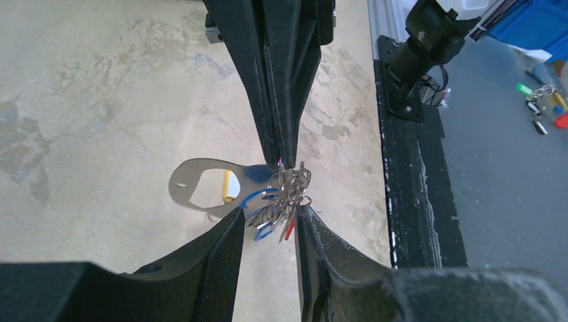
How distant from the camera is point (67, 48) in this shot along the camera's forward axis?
1.088 ft

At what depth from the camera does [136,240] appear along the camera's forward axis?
26.4 cm

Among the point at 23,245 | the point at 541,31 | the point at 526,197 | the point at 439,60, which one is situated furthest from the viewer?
the point at 541,31

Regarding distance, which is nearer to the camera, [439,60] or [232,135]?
[232,135]

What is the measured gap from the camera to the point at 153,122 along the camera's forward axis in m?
0.325

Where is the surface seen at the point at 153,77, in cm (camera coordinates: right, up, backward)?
(-16.8, 10.6, -35.3)

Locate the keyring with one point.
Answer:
(194, 186)

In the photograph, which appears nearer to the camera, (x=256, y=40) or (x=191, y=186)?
(x=256, y=40)

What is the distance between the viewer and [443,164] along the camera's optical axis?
1.489 feet

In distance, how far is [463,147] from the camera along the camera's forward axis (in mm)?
490

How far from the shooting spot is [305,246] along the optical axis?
0.334 ft

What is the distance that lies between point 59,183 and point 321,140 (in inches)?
11.66

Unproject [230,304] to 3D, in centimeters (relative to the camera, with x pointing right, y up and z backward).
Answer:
(-2.1, -5.0, -10.1)

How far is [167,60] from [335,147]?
252 mm

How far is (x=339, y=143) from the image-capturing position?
0.407 m

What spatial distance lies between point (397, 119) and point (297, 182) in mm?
372

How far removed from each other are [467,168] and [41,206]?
556 millimetres

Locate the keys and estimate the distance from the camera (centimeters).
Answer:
(285, 201), 15.3 centimeters

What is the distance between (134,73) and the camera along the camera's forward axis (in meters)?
0.347
